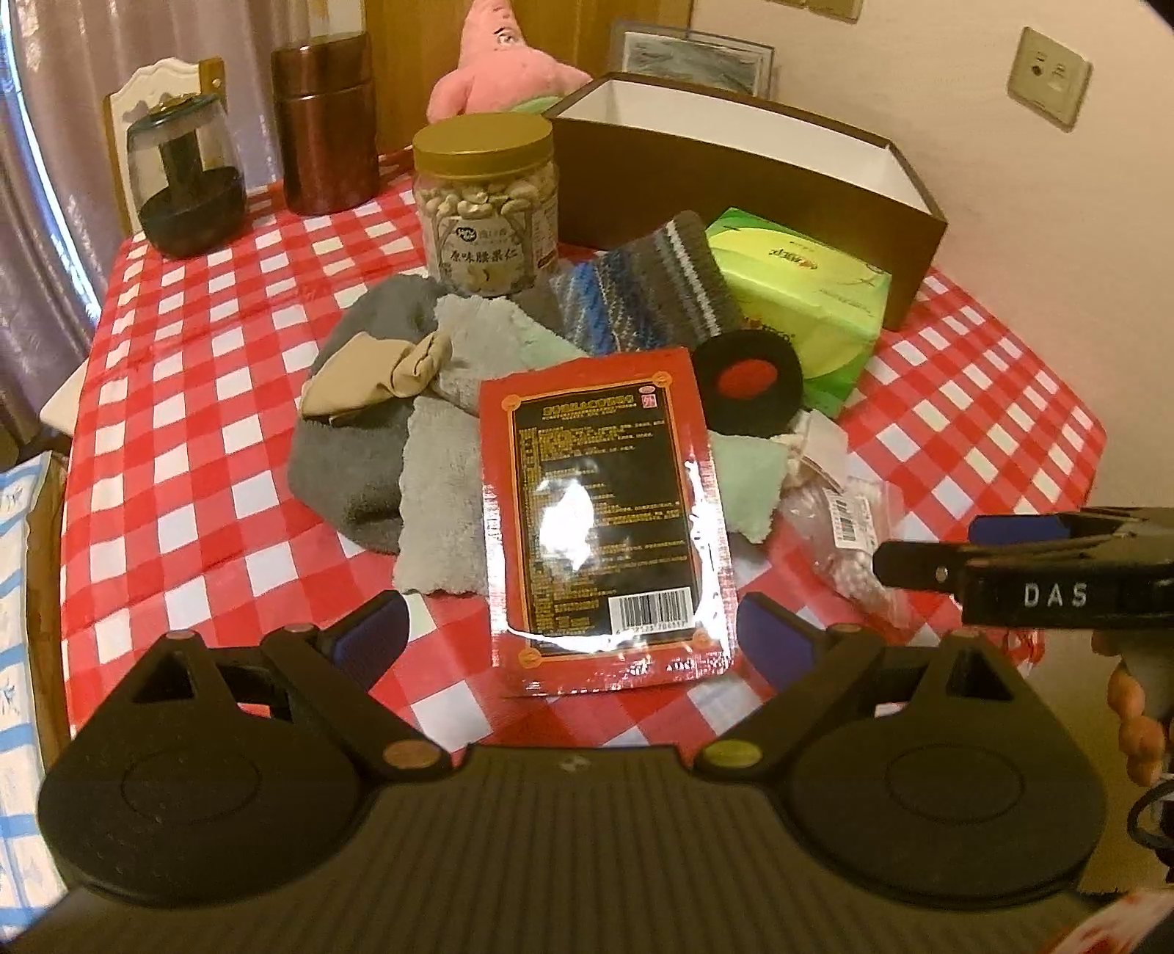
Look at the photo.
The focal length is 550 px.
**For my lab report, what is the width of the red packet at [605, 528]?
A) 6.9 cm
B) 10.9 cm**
B

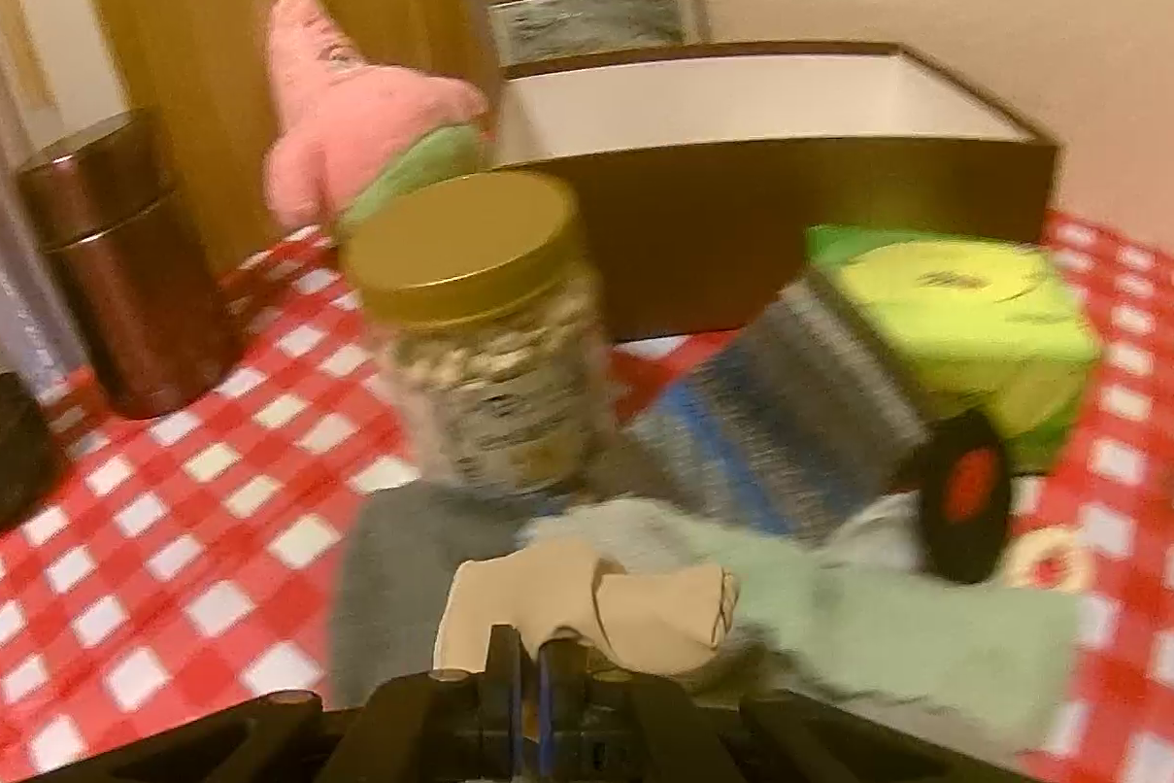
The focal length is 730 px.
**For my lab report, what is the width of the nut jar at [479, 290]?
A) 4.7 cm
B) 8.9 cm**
B

